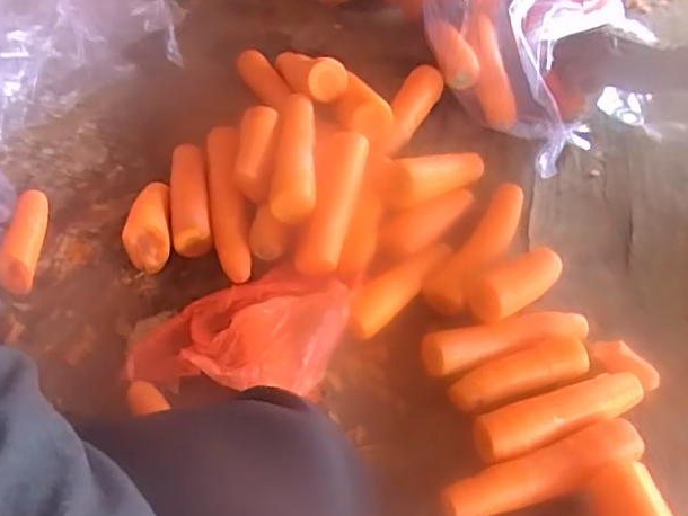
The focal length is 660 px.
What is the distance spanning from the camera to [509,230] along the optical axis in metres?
0.662

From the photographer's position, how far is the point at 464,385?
0.555 meters

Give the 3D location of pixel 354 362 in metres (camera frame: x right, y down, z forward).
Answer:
(0.009, 0.092, 0.582)

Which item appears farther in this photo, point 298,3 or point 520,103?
point 298,3

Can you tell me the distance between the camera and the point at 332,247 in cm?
62.2

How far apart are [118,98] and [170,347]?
379 mm

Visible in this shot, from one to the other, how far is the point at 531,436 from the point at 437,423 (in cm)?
7.4

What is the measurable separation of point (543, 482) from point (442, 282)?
19.5 centimetres

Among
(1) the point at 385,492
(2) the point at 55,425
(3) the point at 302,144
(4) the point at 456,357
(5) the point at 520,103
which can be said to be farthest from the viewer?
(5) the point at 520,103

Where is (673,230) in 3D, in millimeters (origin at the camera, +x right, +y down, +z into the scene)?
(350, -29, 717)

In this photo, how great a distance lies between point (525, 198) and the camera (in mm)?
717

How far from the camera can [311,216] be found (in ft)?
2.023

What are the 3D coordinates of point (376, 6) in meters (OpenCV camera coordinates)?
(0.049, -0.386, 1.015)

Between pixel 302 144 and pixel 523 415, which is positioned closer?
pixel 523 415

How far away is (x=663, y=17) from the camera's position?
103.4cm

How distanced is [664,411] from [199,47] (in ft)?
2.666

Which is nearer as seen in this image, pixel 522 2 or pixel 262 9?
pixel 522 2

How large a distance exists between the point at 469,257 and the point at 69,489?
0.424 metres

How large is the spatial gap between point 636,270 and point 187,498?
1.655 feet

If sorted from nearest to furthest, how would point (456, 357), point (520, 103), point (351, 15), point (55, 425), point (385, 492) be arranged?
point (55, 425) < point (385, 492) < point (456, 357) < point (520, 103) < point (351, 15)

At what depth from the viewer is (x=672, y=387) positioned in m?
0.594

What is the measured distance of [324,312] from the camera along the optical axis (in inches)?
20.47

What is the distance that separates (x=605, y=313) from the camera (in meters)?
0.648
